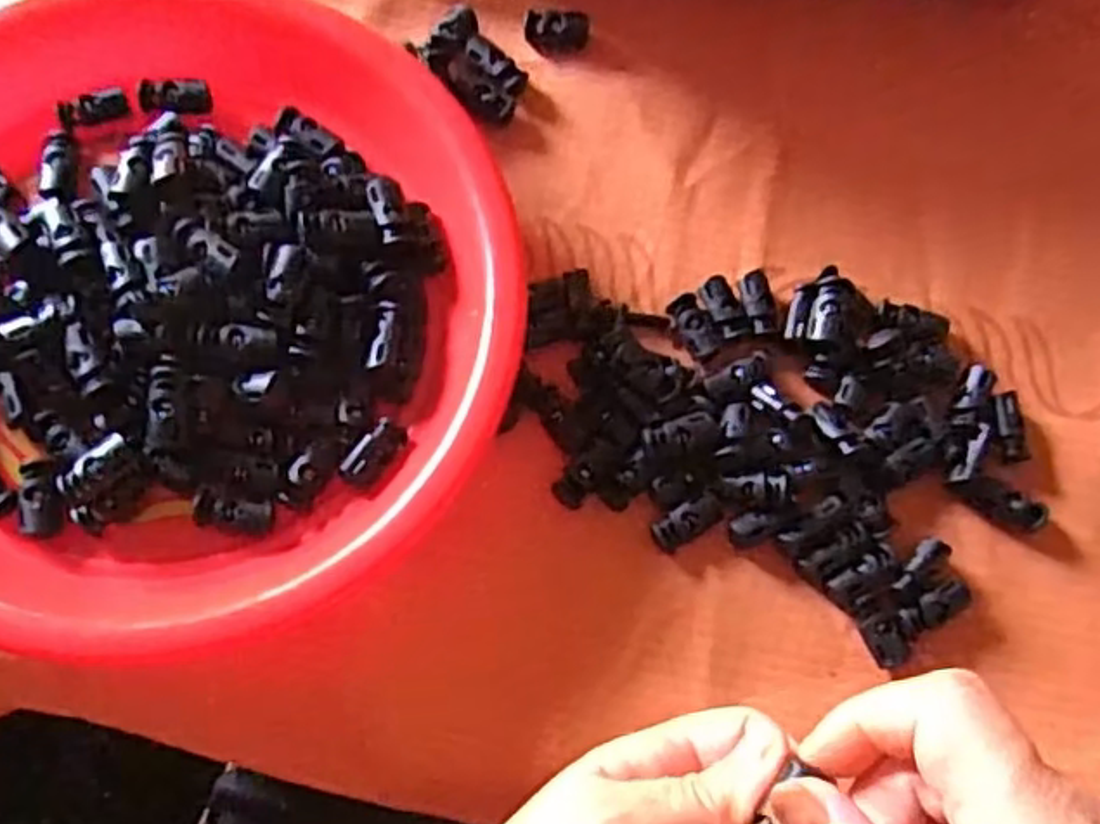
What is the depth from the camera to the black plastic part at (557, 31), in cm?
40.8
